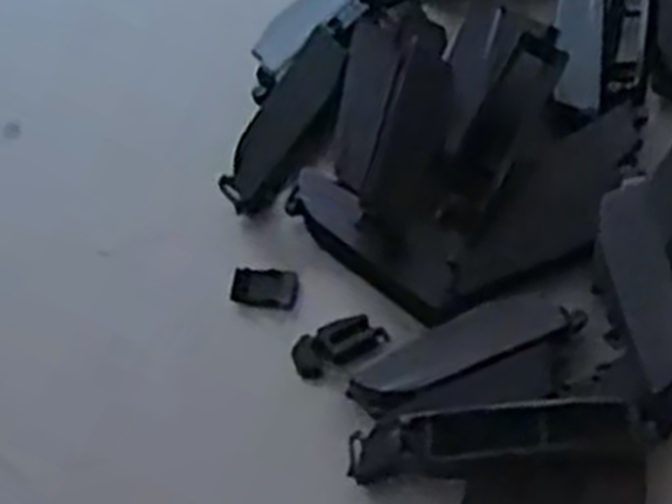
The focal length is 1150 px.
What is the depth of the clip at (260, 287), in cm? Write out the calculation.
Endpoints: (229, 287), (300, 292)
True size ≈ 2.3 cm
Apparent size = √((300 − 229)² + (292 − 287)²) = 71 px
Depth = focal length × true size / apparent size = 1150 × 2.3 / 71 = 37.3 cm
